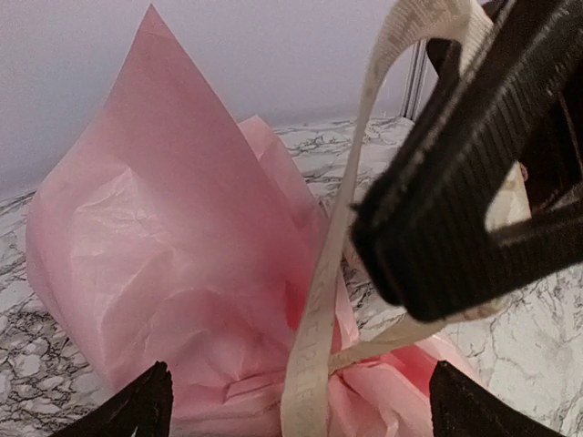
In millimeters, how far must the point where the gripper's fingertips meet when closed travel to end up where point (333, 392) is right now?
65

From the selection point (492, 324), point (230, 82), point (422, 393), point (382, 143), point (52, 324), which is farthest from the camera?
point (382, 143)

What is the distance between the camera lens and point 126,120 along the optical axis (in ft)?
0.51

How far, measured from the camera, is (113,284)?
0.16m

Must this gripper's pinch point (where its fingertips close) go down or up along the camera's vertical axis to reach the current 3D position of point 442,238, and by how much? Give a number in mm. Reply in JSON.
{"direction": "up", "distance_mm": 51}

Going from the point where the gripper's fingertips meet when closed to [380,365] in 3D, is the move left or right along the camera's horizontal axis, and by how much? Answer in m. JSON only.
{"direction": "right", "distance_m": 0.043}

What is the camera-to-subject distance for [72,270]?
150 mm

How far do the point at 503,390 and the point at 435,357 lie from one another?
0.445 feet

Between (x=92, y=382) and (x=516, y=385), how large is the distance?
0.34 meters

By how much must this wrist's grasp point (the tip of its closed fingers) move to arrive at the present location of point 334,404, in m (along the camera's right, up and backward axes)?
(0.018, -0.039, -0.046)

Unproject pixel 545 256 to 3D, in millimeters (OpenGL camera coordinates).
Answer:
(40, -5, -38)

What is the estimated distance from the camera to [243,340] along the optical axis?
0.18 meters

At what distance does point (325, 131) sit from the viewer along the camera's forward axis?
599 millimetres

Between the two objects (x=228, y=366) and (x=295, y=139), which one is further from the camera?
(x=295, y=139)

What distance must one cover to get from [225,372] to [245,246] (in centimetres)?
7.8

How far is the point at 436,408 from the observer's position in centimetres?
8.3

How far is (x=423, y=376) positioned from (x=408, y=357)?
1.3cm

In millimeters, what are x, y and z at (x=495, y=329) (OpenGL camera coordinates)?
(187, -99, -238)

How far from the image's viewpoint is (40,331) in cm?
19.7

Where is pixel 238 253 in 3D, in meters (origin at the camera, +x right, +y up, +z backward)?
(-0.036, -0.018, -0.188)

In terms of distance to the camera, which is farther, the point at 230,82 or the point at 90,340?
the point at 230,82

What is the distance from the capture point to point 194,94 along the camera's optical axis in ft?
0.42

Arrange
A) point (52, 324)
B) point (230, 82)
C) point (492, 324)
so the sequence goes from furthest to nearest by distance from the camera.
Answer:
point (230, 82) → point (492, 324) → point (52, 324)

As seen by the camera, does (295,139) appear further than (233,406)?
Yes

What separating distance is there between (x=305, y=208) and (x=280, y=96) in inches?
16.15

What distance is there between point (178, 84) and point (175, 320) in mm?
133

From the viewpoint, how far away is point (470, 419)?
0.06m
